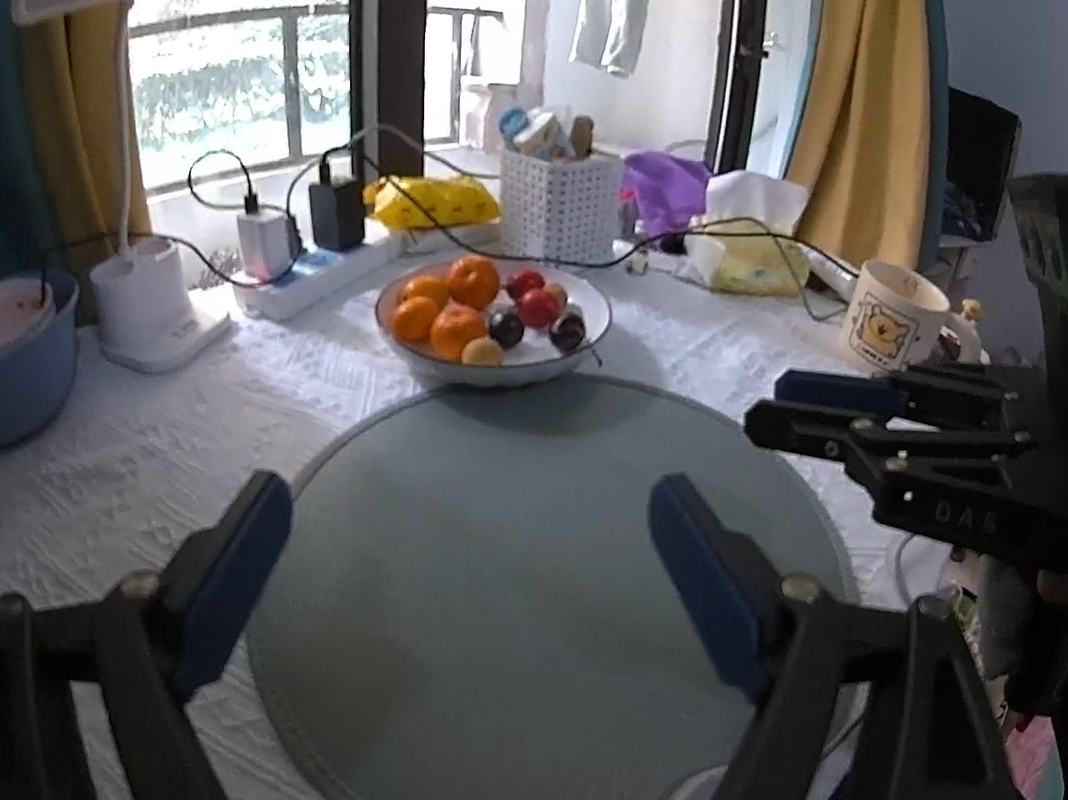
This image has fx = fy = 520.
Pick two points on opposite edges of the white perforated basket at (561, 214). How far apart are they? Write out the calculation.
True size ~ 11.8 cm
Edges: (501, 205), (617, 210)
Apparent size = sqrt((617 - 501)**2 + (210 - 205)**2) = 116 px
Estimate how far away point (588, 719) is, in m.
0.161
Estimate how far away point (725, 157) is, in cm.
100.7
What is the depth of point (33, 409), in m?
0.259
